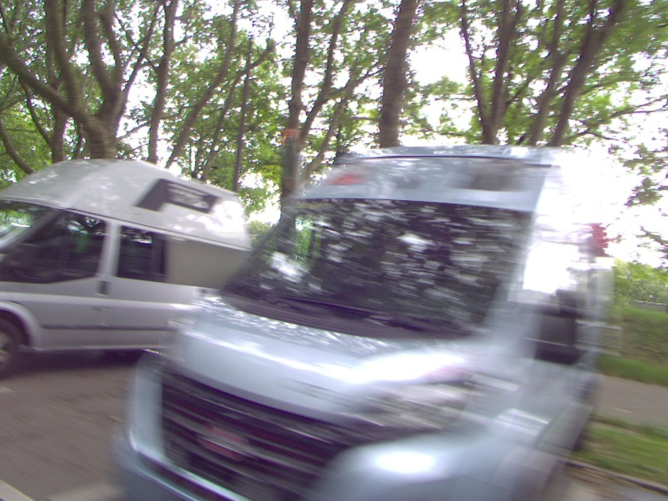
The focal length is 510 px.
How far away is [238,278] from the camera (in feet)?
10.2

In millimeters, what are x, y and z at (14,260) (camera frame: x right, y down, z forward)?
(-3318, 106, 5274)

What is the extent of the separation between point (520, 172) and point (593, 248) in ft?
7.31

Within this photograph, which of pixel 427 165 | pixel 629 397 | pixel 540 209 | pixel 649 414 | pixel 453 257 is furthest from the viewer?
pixel 629 397

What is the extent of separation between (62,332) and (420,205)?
458 cm

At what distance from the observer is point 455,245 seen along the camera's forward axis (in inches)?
275

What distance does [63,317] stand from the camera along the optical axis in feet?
18.7

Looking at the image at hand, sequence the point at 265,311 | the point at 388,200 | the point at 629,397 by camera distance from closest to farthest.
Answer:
the point at 265,311 < the point at 388,200 < the point at 629,397

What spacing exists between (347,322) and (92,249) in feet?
17.2

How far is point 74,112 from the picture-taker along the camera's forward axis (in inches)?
410

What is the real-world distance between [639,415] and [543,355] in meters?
6.70

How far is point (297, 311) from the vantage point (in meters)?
2.67

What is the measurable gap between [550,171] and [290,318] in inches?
74.5

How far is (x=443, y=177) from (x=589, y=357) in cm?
143

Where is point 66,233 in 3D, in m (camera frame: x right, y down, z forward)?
(-3.66, -0.22, 6.95)

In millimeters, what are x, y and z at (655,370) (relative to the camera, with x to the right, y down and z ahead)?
(7009, 2517, 10941)

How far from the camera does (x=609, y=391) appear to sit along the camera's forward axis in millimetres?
9140

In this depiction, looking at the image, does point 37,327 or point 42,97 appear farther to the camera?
point 42,97

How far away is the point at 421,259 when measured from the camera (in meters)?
6.05

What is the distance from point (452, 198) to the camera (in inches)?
121

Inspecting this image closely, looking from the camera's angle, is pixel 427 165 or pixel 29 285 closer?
pixel 427 165

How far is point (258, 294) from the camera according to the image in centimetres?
294

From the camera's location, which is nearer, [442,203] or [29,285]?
[442,203]
